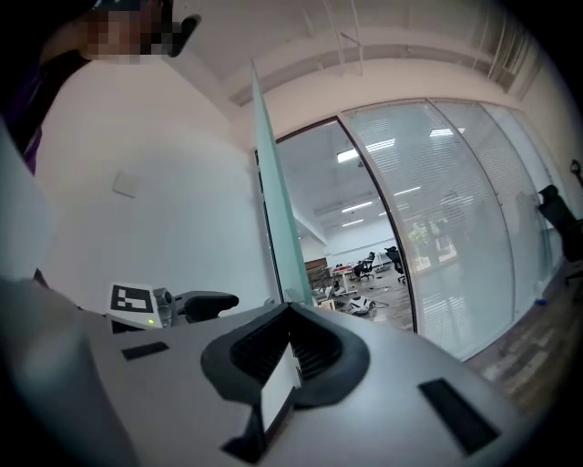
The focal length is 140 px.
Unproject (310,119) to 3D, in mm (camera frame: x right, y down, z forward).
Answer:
(193, -1132, 1109)

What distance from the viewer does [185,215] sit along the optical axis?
1.674 ft

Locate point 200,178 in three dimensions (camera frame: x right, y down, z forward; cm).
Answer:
(-47.9, -29.9, 62.8)

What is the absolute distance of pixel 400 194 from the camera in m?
0.768

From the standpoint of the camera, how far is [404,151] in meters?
0.781

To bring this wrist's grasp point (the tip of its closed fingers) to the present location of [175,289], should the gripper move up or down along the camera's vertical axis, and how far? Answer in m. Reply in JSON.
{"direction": "down", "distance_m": 0.146}

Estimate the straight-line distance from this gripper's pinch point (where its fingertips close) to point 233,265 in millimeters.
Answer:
684

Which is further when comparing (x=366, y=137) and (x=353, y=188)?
(x=353, y=188)

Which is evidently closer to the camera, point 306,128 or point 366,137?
point 366,137

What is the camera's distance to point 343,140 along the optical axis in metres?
2.417

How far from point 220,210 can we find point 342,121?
4.082 feet

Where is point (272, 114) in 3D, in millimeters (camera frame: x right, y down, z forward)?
(-208, -1414, 1311)

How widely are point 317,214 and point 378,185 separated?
3.698 meters

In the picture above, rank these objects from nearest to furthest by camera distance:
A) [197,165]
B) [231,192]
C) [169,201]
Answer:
[169,201] → [197,165] → [231,192]

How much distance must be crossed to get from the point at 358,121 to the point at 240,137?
1.110m

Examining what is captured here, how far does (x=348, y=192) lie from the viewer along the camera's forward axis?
4.122m

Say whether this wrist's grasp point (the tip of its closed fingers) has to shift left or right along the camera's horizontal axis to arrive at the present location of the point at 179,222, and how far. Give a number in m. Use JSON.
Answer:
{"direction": "left", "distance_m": 0.451}

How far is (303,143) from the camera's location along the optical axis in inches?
98.35

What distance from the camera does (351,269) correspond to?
13.820 feet

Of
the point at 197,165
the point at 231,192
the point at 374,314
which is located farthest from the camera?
the point at 374,314

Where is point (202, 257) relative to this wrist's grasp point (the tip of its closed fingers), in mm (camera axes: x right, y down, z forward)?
(-383, 51, 439)

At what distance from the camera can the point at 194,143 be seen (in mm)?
612

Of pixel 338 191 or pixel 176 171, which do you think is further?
pixel 338 191

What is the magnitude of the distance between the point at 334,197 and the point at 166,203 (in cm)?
446.8

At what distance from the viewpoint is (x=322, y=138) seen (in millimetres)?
2387

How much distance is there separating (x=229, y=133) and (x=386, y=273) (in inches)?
224.19

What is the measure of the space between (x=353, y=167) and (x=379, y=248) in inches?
105.89
